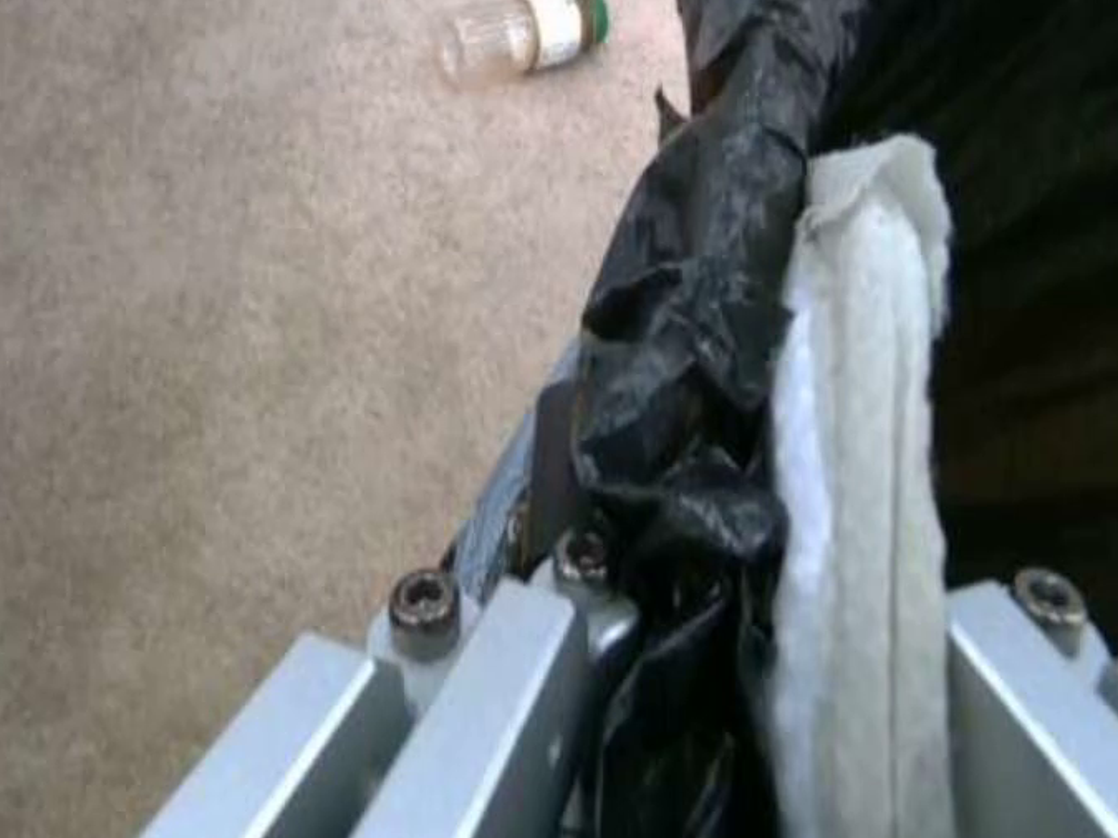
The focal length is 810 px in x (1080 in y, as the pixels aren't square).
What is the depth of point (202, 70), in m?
0.66
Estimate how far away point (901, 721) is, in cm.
8.7
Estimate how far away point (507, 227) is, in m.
0.66
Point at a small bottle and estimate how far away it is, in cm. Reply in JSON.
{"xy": [524, 33], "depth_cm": 73.5}
